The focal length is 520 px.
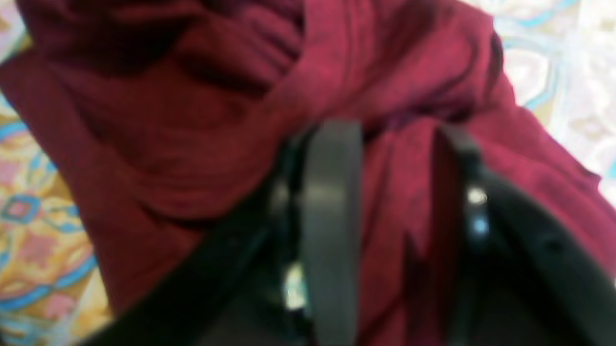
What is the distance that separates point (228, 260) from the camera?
80 millimetres

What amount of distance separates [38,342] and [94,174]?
7.4cm

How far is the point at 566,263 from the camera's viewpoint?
0.07 m

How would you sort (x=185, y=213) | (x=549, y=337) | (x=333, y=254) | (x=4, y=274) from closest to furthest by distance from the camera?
(x=549, y=337) → (x=333, y=254) → (x=185, y=213) → (x=4, y=274)

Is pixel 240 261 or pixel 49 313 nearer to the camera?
pixel 240 261

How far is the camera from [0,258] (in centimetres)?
24.5

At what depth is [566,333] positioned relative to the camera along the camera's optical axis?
61 millimetres

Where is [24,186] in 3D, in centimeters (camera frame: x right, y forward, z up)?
(-12.5, 25.5, -0.6)

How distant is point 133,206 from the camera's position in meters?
0.21

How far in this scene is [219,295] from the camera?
2.88 inches

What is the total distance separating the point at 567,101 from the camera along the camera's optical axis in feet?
0.75

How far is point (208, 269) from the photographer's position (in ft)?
0.26

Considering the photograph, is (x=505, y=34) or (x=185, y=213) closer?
(x=185, y=213)

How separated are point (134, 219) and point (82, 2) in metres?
0.09

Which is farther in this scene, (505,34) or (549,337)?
(505,34)

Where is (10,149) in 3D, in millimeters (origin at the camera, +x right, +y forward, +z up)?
(-134, 263, 10)

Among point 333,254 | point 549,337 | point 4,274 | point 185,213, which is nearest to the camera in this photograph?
point 549,337

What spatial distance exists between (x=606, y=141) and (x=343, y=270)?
18.0 centimetres

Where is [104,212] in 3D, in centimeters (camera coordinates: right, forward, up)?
(-7.8, 21.9, -1.6)

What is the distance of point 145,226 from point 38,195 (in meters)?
0.07

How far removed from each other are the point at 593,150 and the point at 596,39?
0.06 m

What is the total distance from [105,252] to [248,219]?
153mm

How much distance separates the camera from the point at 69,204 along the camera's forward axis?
24.8 cm
